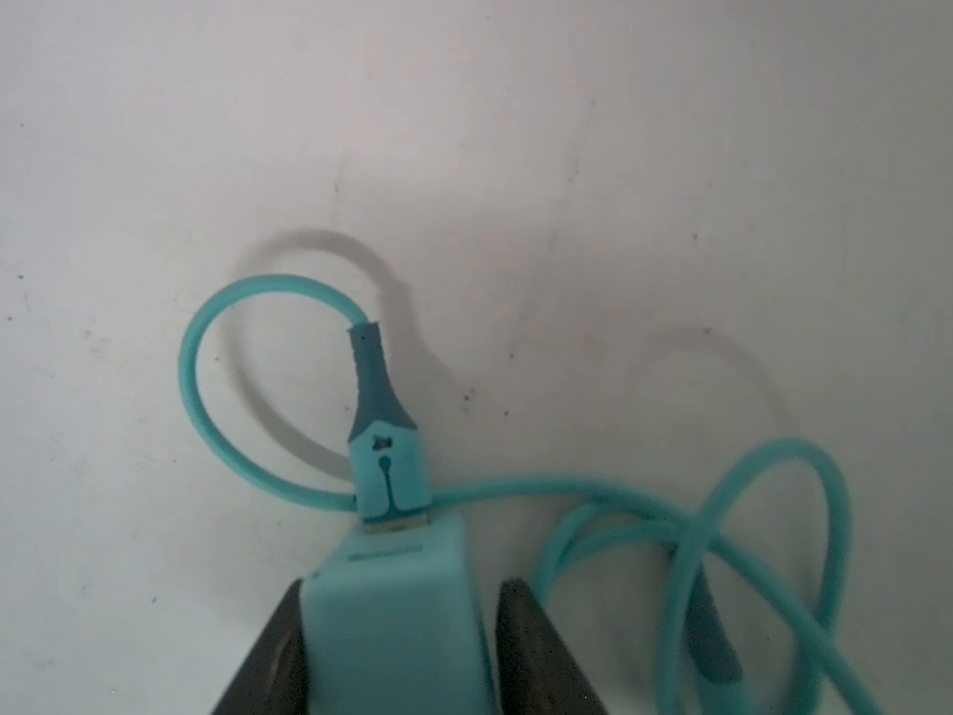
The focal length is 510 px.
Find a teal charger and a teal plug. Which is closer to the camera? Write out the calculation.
Teal charger: pixel (402, 692), depth ≈ 7.5 cm
Teal plug: pixel (387, 461), depth ≈ 10.3 cm
Comparison: 7.5 < 10.3
Closer to the camera: teal charger
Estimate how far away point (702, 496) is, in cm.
10.9
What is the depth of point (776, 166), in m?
0.118
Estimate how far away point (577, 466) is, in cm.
11.2
